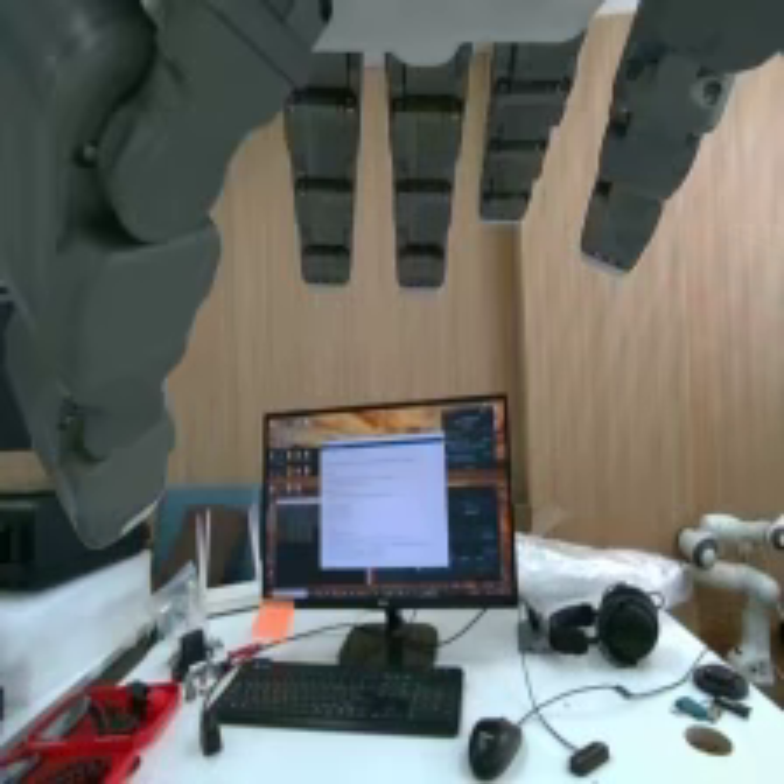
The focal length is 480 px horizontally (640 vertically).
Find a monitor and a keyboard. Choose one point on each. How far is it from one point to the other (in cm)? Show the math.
Monitor: at (407, 505), depth ≈ 99.0 cm
Keyboard: at (428, 705), depth ≈ 79.0 cm
Gap in the image plane ≈ 21.6 cm
Depth gap = 99.0 − 79.0 = 20.0 cm
Total distance = √(gap in the image plane² + depth gap²) = √(21.6² + 20.0²) = 29.4 cm
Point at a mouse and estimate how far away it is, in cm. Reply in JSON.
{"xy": [495, 743], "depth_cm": 66.6}
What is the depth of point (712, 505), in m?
2.534
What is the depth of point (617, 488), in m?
2.413
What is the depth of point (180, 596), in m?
1.041
